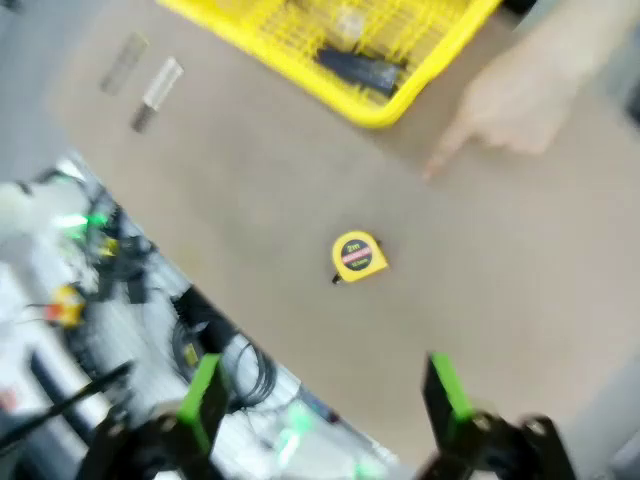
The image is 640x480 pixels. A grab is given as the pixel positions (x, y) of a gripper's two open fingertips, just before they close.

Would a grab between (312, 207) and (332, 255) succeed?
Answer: No

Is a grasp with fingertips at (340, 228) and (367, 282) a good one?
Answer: Yes

